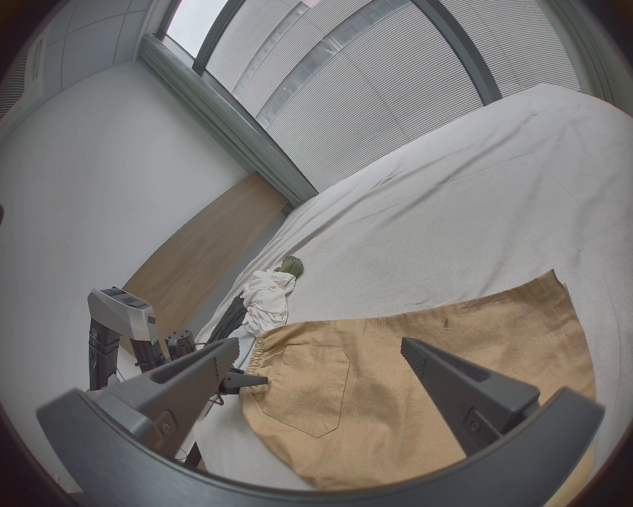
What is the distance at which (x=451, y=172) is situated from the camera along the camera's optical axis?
35.8 centimetres

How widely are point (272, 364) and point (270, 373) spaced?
0.065 feet

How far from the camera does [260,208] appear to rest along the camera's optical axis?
129.9 centimetres

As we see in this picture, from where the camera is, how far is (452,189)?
0.319 metres

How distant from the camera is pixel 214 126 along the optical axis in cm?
110.5

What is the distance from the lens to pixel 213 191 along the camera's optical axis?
1.152m

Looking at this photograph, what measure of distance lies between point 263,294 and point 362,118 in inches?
44.81

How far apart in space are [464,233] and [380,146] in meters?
1.016

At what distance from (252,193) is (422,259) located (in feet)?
4.307

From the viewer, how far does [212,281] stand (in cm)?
93.9

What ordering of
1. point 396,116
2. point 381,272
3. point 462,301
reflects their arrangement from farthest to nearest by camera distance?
point 396,116, point 381,272, point 462,301

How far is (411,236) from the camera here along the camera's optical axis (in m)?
0.323

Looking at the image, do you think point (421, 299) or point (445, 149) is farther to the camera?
point (445, 149)

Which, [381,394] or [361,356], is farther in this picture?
[361,356]

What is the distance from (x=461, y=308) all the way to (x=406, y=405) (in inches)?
4.67

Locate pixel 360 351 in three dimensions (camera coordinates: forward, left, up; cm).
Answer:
(20.8, -5.7, -12.6)

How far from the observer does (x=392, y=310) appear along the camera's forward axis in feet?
0.801

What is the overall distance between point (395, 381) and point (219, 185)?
1.478 meters

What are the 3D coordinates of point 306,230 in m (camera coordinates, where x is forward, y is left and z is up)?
(0.819, 0.048, 0.107)

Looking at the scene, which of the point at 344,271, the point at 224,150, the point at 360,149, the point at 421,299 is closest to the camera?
the point at 421,299

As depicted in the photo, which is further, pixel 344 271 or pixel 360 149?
pixel 360 149

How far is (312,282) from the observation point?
0.468 meters

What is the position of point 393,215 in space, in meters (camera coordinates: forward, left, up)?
(0.414, -0.192, 0.094)
